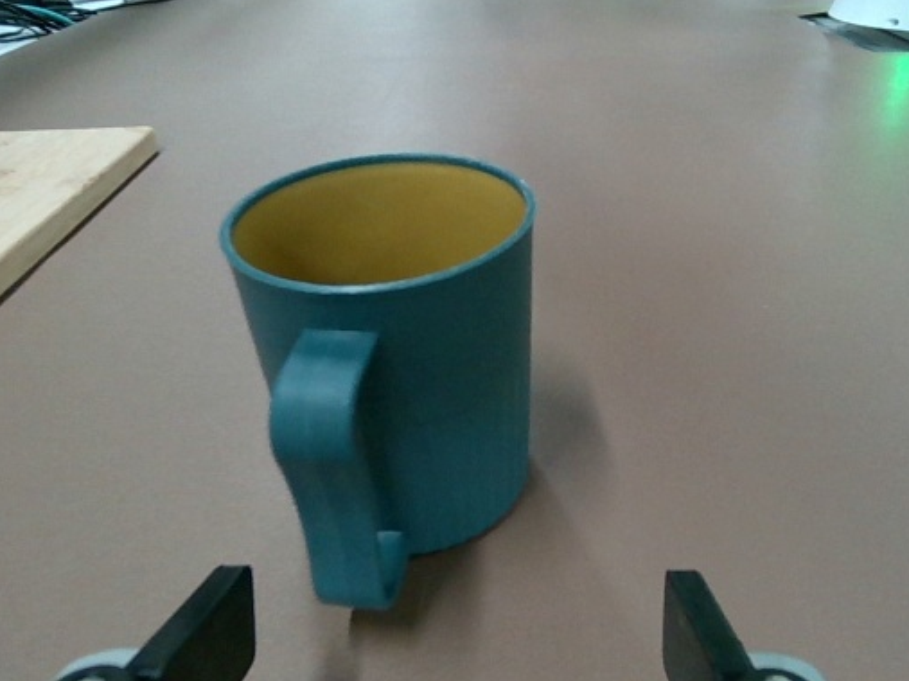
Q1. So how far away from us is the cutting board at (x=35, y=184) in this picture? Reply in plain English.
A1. The distance from the camera to the cutting board is 16.0 in.

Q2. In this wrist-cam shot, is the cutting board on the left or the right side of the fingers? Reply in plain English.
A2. The cutting board lies to the gripper's left.

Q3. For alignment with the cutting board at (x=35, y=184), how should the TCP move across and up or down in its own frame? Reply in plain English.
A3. The in-plane displacement from the gripper axis to the cutting board at (x=35, y=184) amounts to 10.5 in left and 4.7 in up.

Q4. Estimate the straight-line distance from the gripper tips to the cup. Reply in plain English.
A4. The cup sits 2.4 in from the gripper's fingertips.

